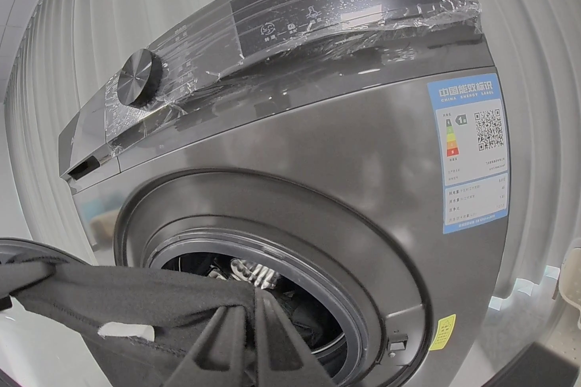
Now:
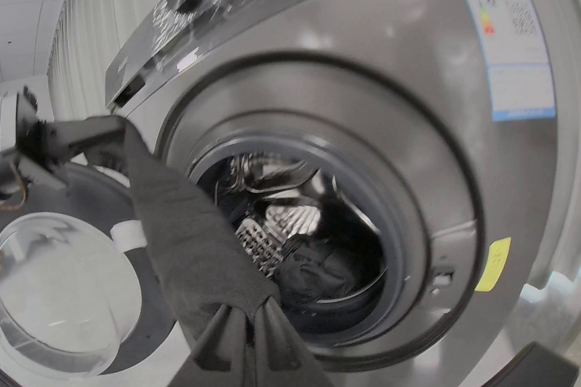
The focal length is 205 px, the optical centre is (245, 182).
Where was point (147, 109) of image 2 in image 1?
[103, 190]
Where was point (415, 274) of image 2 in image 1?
[373, 344]
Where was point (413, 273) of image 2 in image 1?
[371, 344]
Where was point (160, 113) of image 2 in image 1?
[117, 199]
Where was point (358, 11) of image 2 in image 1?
[316, 132]
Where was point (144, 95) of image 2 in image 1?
[99, 177]
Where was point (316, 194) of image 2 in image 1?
hidden
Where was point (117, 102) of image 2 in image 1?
[72, 174]
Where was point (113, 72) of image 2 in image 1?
[66, 140]
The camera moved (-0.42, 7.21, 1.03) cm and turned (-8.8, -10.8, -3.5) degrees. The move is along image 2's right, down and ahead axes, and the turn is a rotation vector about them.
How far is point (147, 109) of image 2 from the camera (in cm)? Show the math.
Same point in image 1: (103, 190)
Lens distortion: too large to triangulate
Depth by eye ≈ 28.4 cm
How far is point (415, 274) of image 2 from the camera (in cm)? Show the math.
Same point in image 1: (373, 344)
Lens distortion: too large to triangulate
Depth by eye ≈ 15.0 cm
